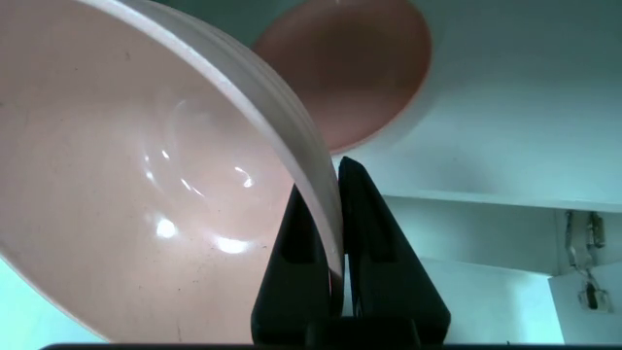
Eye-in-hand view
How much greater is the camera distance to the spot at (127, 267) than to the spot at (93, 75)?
1.0 inches.

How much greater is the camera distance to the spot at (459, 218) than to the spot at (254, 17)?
4.9 inches.

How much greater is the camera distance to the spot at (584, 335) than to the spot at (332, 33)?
2.7 inches.

